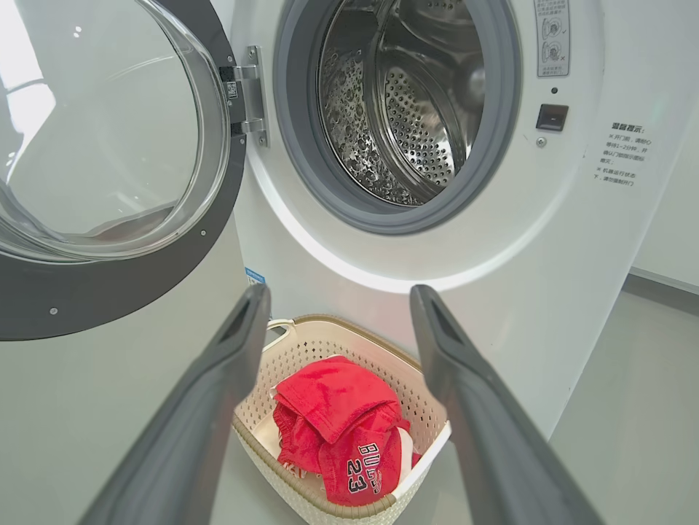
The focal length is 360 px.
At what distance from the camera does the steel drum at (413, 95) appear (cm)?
75.0
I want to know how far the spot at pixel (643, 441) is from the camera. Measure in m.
0.526
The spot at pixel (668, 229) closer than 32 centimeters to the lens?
no
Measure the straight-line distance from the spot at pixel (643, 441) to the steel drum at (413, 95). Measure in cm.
71.1
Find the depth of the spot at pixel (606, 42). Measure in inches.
10.8
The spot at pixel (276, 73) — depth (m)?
0.464
